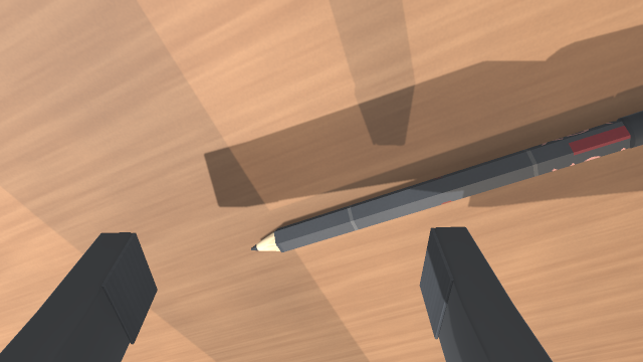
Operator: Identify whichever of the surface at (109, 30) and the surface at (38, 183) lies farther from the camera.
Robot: surface at (38, 183)
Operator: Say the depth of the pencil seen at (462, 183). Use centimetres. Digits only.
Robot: 11.9
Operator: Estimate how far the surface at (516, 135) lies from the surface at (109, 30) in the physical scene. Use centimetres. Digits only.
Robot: 12.1
